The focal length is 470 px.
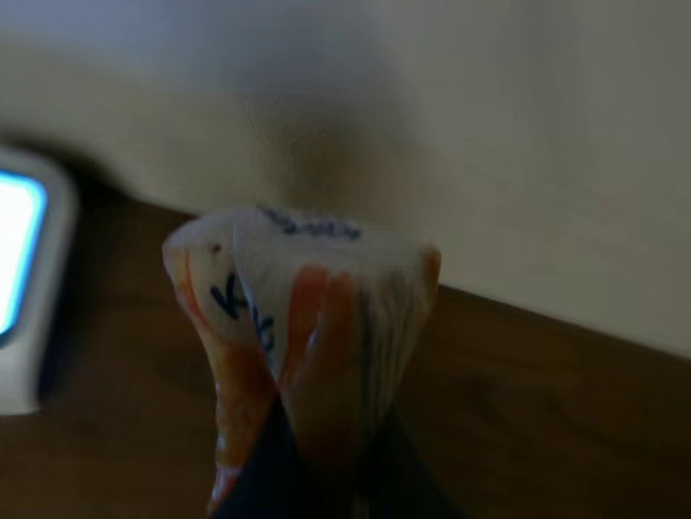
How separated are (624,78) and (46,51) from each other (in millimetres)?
241

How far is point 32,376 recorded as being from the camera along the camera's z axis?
0.712 ft

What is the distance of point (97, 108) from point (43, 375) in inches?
6.06

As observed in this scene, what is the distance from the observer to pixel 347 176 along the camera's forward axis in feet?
0.857

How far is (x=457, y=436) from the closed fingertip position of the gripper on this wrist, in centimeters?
29.4

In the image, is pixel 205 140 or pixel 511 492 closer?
pixel 205 140

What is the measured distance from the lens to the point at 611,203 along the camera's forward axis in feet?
0.860

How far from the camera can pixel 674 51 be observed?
17.5 centimetres

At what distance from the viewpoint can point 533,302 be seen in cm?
39.7

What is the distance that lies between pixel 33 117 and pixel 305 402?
24.9 cm

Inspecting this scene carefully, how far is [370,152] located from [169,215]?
163 millimetres

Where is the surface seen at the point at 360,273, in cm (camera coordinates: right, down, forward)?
(0.2, 0.2, 7.0)

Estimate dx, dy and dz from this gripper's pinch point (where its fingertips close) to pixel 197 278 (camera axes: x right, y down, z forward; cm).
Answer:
(-2.2, -3.1, -1.0)

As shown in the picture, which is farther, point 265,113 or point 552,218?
point 552,218

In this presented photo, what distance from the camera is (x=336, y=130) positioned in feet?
0.751

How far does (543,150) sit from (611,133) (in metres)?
0.028

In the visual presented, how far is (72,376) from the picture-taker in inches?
10.64

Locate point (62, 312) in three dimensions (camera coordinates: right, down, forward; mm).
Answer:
(-176, 33, 280)

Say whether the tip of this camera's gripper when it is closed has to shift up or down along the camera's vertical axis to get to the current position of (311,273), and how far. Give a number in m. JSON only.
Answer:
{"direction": "up", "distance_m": 0.032}

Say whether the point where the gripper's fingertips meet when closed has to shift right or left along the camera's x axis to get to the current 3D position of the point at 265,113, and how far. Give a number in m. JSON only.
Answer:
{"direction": "left", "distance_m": 0.033}

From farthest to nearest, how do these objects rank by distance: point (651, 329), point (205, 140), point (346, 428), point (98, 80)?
point (651, 329)
point (205, 140)
point (98, 80)
point (346, 428)

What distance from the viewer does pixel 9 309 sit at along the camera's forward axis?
20.7cm

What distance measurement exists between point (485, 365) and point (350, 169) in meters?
0.221

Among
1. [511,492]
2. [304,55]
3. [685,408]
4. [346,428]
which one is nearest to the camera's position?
[346,428]

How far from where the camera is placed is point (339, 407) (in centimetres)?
7.1

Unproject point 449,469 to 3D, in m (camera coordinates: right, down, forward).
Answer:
(0.076, 0.154, 0.346)

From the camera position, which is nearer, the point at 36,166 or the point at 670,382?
the point at 36,166
